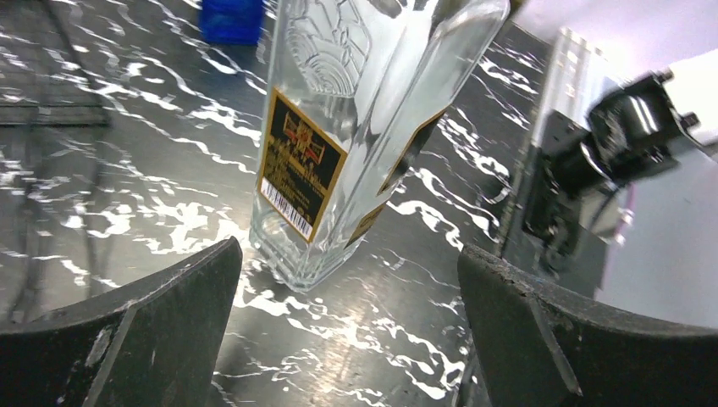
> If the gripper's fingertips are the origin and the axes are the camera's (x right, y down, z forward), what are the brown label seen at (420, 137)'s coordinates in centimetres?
(3.3, -4.9, 1.7)
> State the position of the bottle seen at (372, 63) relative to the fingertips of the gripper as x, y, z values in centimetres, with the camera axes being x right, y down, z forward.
(0.9, -6.3, -3.3)
